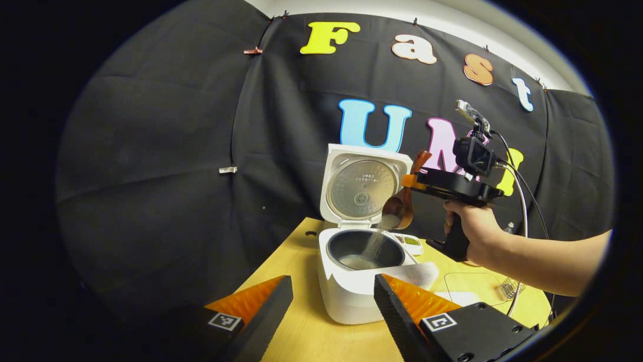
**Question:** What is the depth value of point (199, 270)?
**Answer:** The camera is 67.4 centimetres from point (199, 270).

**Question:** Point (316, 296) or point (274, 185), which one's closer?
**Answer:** Point (316, 296) sits closer.

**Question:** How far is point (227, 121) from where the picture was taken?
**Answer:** 77.2 centimetres, roughly.

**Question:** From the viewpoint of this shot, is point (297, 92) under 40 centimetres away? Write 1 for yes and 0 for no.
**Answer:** 0

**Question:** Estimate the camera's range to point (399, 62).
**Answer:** About 69.4 centimetres.

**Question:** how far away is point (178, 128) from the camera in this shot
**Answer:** Depth: 53.4 centimetres.

